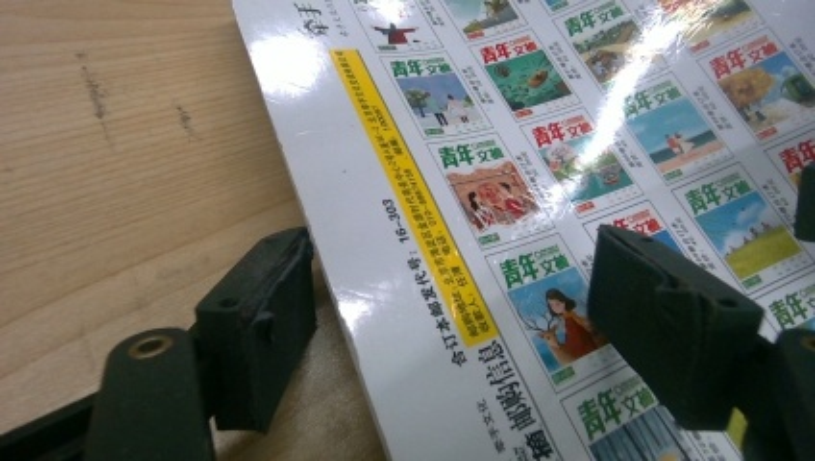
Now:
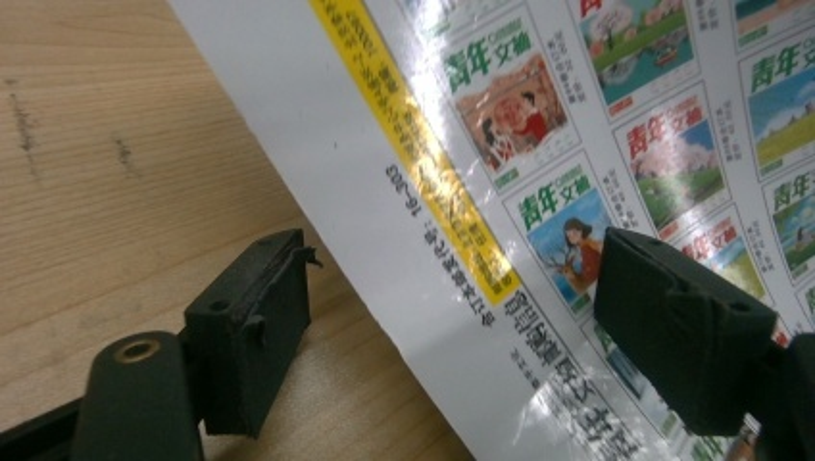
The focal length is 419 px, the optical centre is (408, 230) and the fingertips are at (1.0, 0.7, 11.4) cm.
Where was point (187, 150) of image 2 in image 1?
[241, 115]
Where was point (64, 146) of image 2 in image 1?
[131, 114]
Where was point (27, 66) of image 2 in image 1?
[94, 40]
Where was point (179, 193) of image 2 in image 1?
[236, 154]
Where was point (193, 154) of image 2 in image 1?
[246, 118]
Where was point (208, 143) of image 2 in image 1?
[260, 107]
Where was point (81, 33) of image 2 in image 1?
[139, 7]
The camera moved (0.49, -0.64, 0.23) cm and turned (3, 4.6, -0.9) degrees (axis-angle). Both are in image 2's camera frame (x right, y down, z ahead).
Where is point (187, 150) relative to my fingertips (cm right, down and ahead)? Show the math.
In image 1: (241, 115)
Lens distortion: small
With the camera's turn undone = (241, 115) rotated by (-3, -4.6, 0.9) degrees = (205, 132)
Shift in x = 205 − 187 = 18 px
Pixels from centre = 205 − 408 = -203 px
Depth = (focal length × move right − pixels from centre × move ahead) / shift = (419 × 0.49 − (-203) × 0.23) / 18 = (205.31 − (-46.69)) / 18 = 252 / 18 = 14.0 cm
Right of the camera = (x − centre x) × depth / focal length = (187 − 408) × 14.0 / 419 = -7.4 cm
Down from the camera = (y − centre y) × depth / focal length = (150 − 230) × 14.0 / 419 = -2.7 cm
Offset = (right, down, depth) − fingertips = (-7.4, -2.7, 14.0) − (1.0, 0.7, 11.4) = (-8.4, -3.4, 2.6) cm
Would closing now pinch that exact spot? no
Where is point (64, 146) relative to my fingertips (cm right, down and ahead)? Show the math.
In image 1: (131, 114)
Lens distortion: small
With the camera's turn undone = (131, 114) rotated by (-3, -4.6, 0.9) degrees = (86, 126)
Shift in x = 86 − 64 = 22 px
Pixels from centre = 86 − 408 = -322 px
Depth = (focal length × move right − pixels from centre × move ahead) / shift = (419 × 0.49 − (-322) × 0.23) / 22 = (205.31 − (-74.06)) / 22 = 279.37 / 22 = 12.7 cm
Right of the camera ≈ -10.6 cm
Down from the camera ≈ -2.6 cm
Offset = (right, down, depth) − fingertips = (-10.6, -2.6, 12.7) − (1.0, 0.7, 11.4) = (-11.6, -3.3, 1.3) cm
Would closing now pinch that exact spot? no
